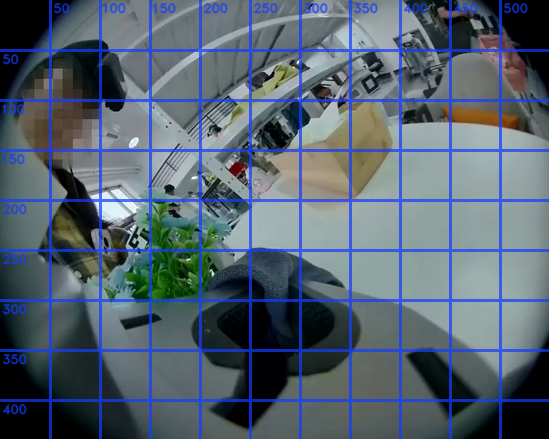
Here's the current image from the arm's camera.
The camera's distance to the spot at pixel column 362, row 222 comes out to 124mm.
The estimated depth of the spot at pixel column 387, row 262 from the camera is 84mm.
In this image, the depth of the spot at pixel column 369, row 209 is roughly 127mm.
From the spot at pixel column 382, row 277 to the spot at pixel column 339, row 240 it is 58mm.
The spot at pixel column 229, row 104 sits 5237mm from the camera.
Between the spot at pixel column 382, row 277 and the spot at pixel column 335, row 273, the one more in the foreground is the spot at pixel column 382, row 277.
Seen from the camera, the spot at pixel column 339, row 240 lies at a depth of 132mm.
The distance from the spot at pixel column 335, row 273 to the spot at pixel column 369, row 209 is 78mm.
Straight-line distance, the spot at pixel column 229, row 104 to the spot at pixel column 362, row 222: 8121mm.
